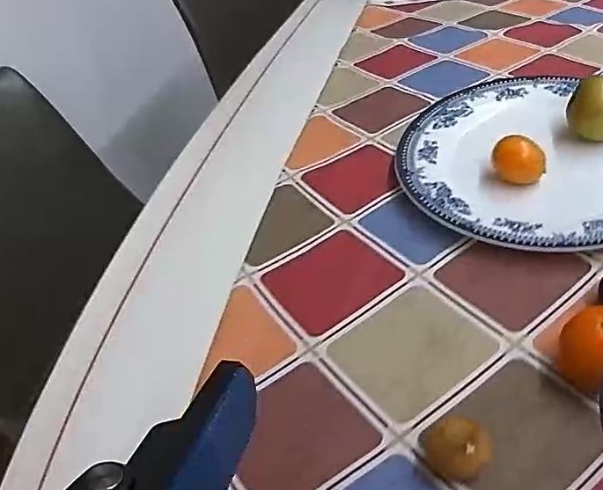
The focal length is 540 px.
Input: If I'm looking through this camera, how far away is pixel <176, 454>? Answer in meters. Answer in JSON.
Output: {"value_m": 0.089}
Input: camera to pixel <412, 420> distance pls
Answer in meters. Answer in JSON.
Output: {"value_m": 0.240}
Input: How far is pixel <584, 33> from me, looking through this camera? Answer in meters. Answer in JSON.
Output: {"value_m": 0.502}
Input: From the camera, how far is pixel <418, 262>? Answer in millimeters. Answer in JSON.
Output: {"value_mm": 316}
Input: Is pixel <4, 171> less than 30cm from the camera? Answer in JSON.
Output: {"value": false}
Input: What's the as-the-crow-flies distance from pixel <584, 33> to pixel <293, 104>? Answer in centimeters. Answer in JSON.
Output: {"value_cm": 32.9}
